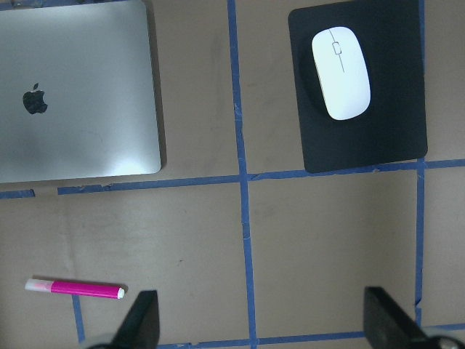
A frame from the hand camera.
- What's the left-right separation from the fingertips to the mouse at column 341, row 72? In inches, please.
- Right: 4.6in.
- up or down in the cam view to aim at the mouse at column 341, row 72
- Up.
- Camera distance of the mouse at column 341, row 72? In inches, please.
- 16.0in.
